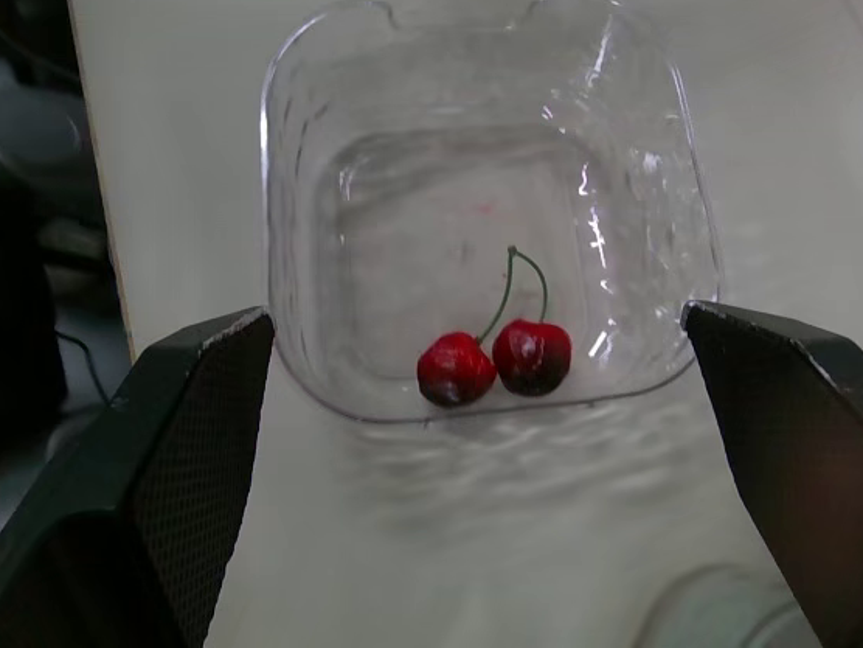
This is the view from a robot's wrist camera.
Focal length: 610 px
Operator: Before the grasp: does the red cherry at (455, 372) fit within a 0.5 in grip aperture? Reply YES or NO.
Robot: NO.
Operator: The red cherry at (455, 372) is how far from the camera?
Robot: The depth is 23.7 cm.
